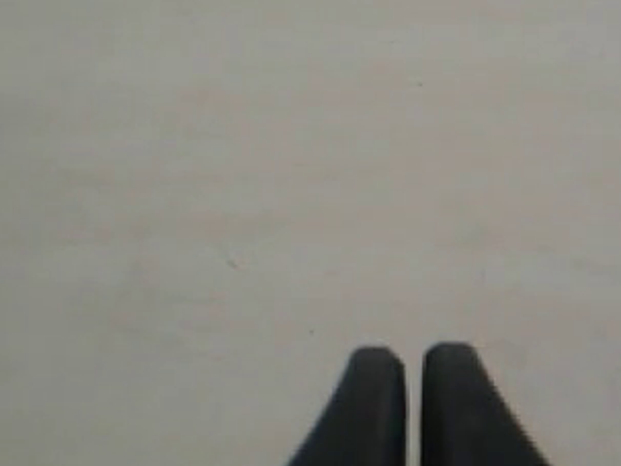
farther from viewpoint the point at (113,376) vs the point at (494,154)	the point at (494,154)
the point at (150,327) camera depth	14.9 inches
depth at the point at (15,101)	20.0 inches
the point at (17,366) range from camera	14.6 inches
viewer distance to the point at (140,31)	21.7 inches
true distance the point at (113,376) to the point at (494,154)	7.2 inches
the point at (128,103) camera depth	19.5 inches
